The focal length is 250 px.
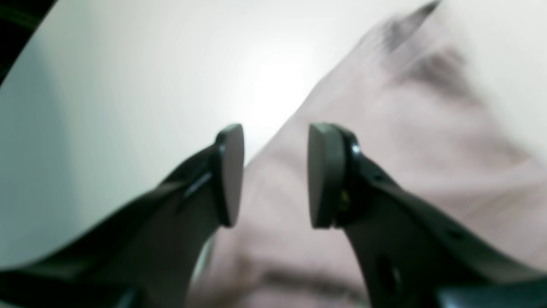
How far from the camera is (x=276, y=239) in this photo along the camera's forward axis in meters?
0.229

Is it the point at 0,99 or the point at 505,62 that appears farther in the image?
the point at 505,62

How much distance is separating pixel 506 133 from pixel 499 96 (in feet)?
0.155

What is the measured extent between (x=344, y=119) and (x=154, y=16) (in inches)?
8.76

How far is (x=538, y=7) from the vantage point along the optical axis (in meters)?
0.334

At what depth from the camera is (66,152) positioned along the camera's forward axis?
0.220 metres

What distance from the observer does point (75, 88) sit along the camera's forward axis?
9.09 inches

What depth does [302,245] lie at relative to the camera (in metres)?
0.231

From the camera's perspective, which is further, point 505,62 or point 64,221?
point 505,62

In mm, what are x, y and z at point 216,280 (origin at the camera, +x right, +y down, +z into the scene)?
(-50, 111, 216)

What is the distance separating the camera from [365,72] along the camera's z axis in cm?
27.3

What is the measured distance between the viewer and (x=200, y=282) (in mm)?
213

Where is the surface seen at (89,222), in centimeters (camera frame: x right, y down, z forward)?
(-15.7, 5.8, 21.2)

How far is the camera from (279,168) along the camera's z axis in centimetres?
23.8

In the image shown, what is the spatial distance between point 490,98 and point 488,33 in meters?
0.091

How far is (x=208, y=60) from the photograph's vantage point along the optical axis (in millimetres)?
252

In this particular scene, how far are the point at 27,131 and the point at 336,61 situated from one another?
30.1 centimetres

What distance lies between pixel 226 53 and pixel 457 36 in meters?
0.285

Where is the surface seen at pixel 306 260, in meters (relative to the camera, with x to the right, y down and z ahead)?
(0.031, 0.099, 0.229)

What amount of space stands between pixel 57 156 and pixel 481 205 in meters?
0.418
